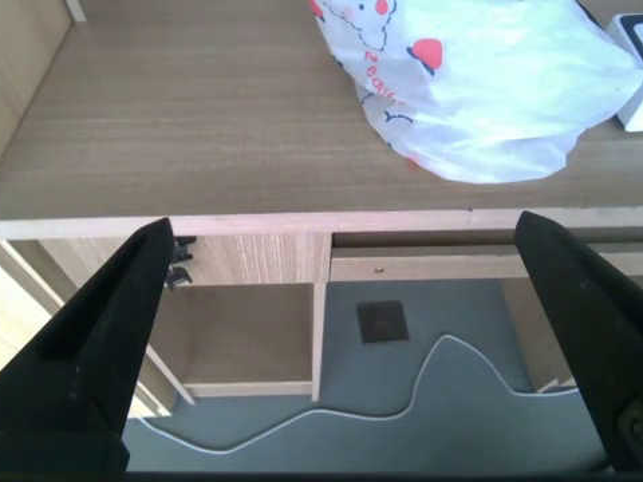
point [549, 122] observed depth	13.9in
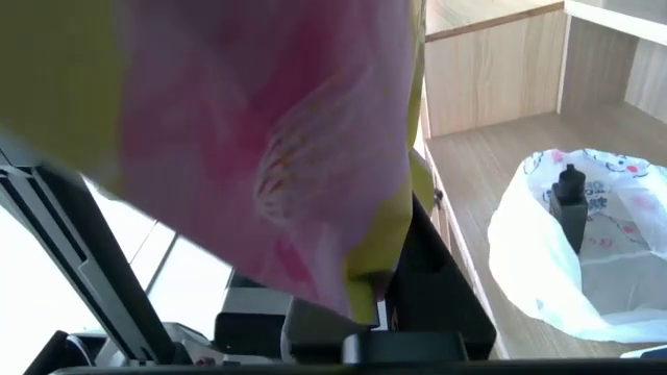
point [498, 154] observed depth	29.1in
